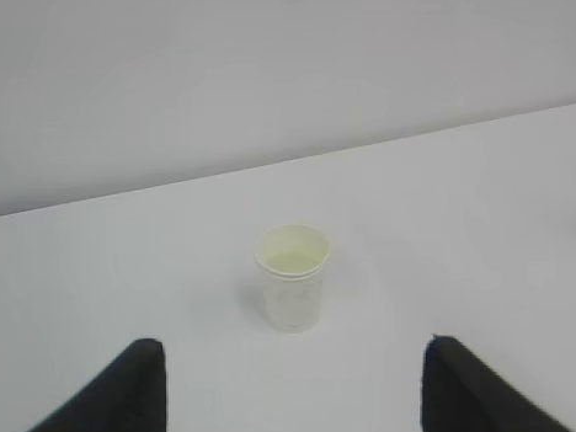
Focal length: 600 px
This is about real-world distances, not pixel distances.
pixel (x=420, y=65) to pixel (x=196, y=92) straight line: 12.1 in
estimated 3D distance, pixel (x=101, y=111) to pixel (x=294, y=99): 9.7 in
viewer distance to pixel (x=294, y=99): 31.7 in
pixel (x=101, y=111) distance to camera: 29.0 in
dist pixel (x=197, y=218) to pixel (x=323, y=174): 7.2 in
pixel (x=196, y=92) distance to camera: 29.8 in
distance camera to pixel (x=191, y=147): 31.7 in
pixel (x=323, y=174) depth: 32.0 in
